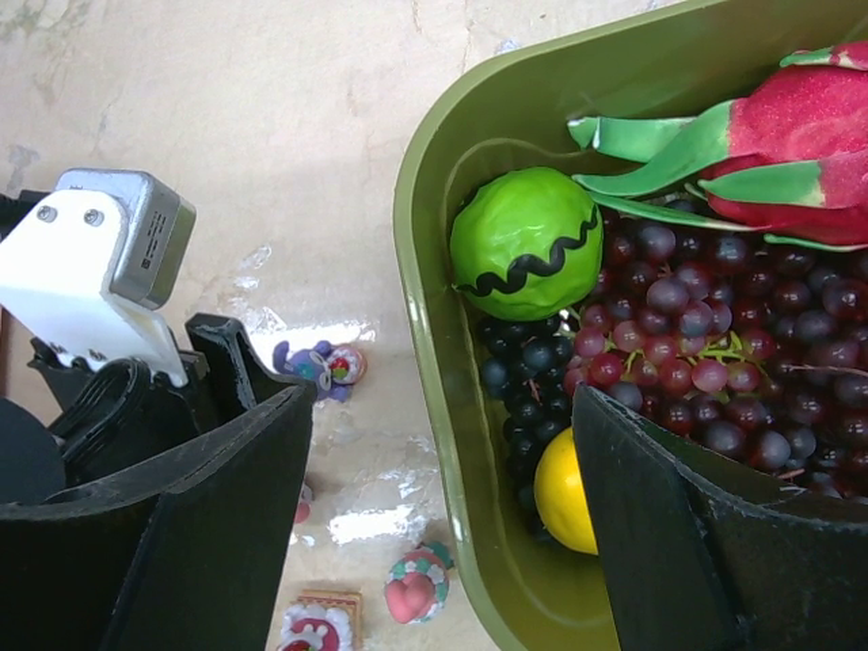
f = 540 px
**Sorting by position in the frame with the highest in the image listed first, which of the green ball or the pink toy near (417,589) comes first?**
The green ball

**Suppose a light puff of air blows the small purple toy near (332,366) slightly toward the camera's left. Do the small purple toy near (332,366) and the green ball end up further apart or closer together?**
Further apart

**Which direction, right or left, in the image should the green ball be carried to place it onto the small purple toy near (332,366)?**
Left

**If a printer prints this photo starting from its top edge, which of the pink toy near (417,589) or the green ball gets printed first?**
The green ball

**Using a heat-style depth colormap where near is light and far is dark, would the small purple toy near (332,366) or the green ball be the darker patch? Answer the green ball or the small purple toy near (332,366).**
The small purple toy

